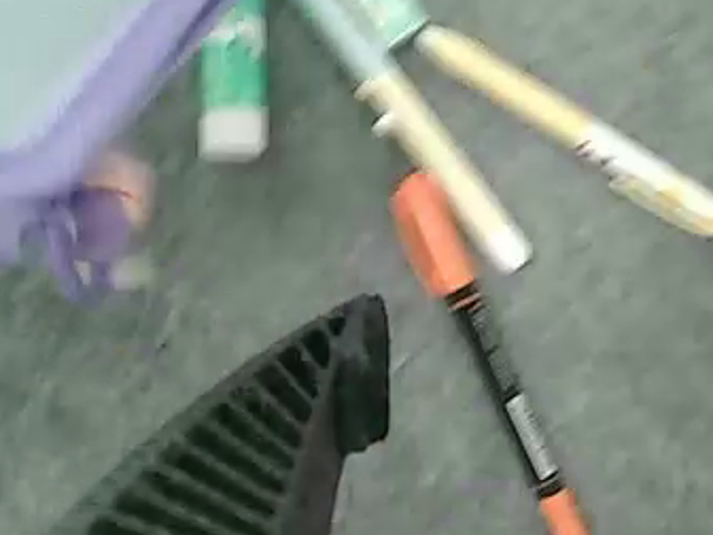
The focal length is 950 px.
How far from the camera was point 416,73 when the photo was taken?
330mm

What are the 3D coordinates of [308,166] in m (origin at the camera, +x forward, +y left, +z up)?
(0.325, 0.016, 0.034)

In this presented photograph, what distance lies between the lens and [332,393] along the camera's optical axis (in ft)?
0.387

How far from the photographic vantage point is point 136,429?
0.316m

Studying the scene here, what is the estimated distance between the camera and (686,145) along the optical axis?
335 millimetres

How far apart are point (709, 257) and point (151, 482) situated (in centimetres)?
27.8

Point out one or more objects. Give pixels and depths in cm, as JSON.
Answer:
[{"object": "white pen", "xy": [416, 143], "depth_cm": 32.0}, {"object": "cream pen", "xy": [595, 143], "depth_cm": 32.9}, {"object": "green glue stick", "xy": [234, 79], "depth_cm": 30.7}, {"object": "orange pen", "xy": [495, 368], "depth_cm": 32.3}]

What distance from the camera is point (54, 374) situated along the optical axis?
0.315 m

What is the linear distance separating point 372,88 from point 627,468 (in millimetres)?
156

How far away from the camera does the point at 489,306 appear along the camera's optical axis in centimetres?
32.7

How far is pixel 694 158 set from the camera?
1.100ft

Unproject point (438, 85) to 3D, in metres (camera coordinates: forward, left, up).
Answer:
(0.330, -0.028, 0.063)

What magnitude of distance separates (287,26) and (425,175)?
0.070 metres

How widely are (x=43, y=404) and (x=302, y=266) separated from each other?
0.288 feet

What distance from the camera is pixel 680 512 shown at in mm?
328
